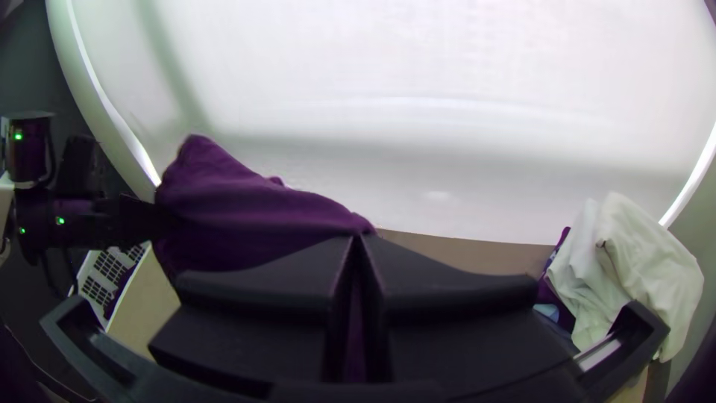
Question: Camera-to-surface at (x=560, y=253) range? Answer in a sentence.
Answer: Seen from the camera, the surface at (x=560, y=253) lies at a depth of 10.8 inches.

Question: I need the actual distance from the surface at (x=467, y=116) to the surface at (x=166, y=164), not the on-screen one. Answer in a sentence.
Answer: A straight line from the surface at (x=467, y=116) to the surface at (x=166, y=164) would be 38.5 inches long.

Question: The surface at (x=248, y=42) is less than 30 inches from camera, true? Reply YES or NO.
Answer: YES

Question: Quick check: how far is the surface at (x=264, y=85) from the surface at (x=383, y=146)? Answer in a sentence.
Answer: The surface at (x=264, y=85) and the surface at (x=383, y=146) sit about 9.8 inches from each other.

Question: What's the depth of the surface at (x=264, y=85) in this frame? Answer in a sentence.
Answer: The camera is separated from the surface at (x=264, y=85) by 17.0 inches.

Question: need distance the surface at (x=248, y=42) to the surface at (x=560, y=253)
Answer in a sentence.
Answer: The estimated distance from the surface at (x=560, y=253) to the surface at (x=248, y=42) is 23.6 inches.

